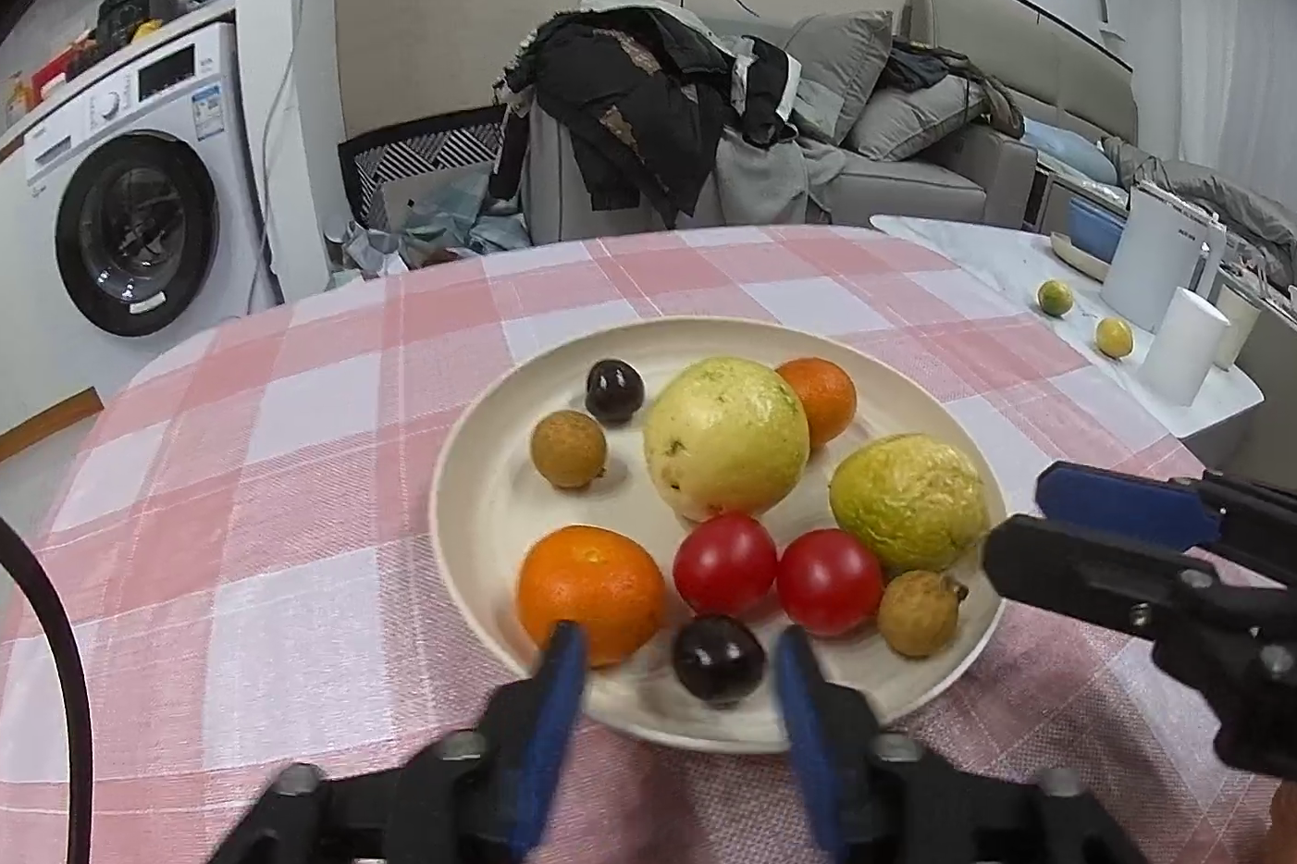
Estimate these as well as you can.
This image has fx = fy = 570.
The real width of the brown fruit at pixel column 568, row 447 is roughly 3 cm.
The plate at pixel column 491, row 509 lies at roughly 19 cm from the camera.
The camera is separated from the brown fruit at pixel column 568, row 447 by 19 cm.
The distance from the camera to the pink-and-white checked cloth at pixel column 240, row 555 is 17 cm.
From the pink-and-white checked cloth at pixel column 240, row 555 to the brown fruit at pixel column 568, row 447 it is 14 cm.
